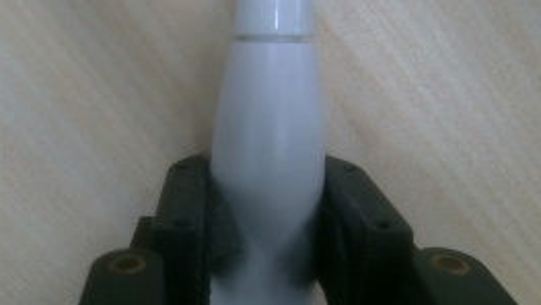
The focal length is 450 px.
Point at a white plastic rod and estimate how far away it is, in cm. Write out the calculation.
Location: (266, 149)
Opposite edges: (212, 159), (324, 162)
Apparent span = √((324 − 212)² + (162 − 159)²) = 112 px
Real span ≈ 2.1 cm
Depth = focal length × real span ÷ apparent span = 450 × 2.1 ÷ 112 = 8.4 cm
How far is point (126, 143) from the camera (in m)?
0.109
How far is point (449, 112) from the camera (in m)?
0.107
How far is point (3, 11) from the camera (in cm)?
10.0
